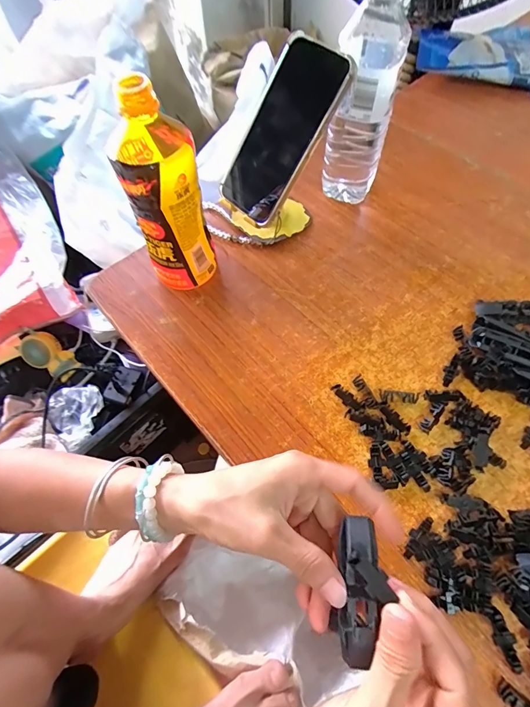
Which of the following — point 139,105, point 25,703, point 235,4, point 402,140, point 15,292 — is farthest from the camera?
point 235,4

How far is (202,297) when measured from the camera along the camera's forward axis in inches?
16.14

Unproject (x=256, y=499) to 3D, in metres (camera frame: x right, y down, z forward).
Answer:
(-0.005, 0.087, 0.216)

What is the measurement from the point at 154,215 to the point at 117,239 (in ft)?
0.694

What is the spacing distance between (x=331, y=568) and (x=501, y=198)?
49.1 cm

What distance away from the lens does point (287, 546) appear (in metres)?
0.205

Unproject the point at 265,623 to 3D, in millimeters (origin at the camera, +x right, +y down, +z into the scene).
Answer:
(1, 352, 476)

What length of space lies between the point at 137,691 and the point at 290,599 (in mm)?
211

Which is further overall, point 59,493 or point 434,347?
point 434,347

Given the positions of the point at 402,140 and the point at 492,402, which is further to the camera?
the point at 402,140

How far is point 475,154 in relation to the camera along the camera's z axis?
519mm

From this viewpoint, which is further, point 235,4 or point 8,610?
point 235,4

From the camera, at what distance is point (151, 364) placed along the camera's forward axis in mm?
370

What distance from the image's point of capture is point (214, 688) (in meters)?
0.395

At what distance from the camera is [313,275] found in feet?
1.374

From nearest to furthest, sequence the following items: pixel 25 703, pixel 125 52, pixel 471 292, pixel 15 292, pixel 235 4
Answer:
1. pixel 25 703
2. pixel 471 292
3. pixel 15 292
4. pixel 125 52
5. pixel 235 4

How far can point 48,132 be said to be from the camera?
0.826 metres

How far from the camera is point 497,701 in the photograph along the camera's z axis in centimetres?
23.8

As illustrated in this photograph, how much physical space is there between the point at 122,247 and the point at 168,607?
1.519ft

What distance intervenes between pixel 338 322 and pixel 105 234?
13.38 inches

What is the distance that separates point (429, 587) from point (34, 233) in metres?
0.870

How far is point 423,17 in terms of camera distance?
588 millimetres

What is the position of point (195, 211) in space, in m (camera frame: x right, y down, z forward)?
(-0.065, -0.133, 0.343)
